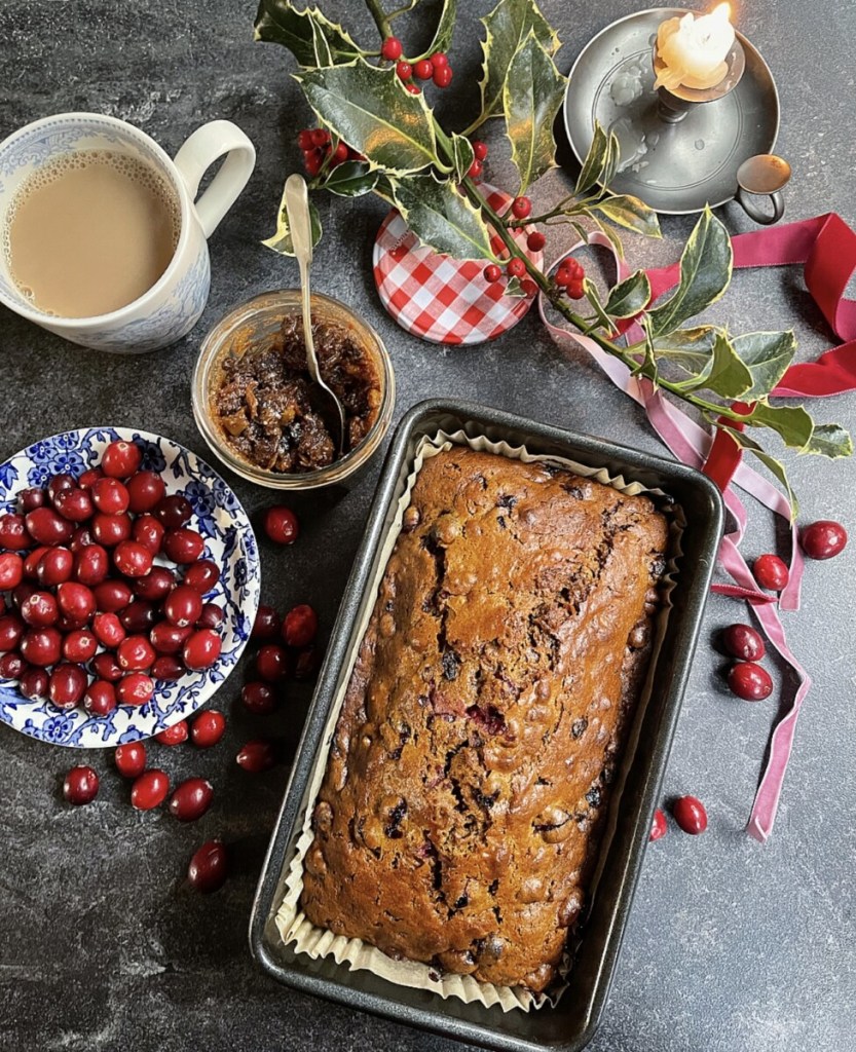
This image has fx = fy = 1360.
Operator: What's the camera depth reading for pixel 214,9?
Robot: The depth is 61.2 centimeters.
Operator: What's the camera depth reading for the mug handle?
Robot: The depth is 54.6 centimeters.
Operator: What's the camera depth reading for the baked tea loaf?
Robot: The depth is 50.3 centimeters.
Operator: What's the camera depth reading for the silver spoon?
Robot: The depth is 53.2 centimeters.
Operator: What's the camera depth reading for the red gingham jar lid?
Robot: The depth is 59.7 centimeters.
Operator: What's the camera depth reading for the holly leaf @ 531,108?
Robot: The depth is 53.2 centimeters.
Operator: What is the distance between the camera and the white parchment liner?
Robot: Depth: 51.6 centimeters.
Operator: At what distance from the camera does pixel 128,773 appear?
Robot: Maybe 58.1 centimeters.
